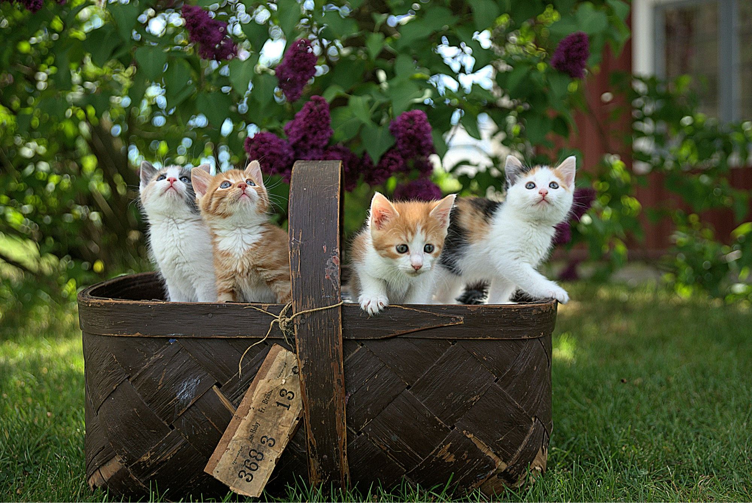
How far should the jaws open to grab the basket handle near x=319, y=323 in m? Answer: 0.036 metres
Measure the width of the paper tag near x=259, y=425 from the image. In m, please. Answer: 0.048 metres
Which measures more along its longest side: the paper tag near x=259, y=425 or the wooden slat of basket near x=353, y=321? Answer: The wooden slat of basket
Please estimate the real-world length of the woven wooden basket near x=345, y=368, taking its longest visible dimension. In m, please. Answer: 0.387 metres
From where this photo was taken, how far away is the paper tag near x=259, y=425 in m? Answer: 0.715 metres
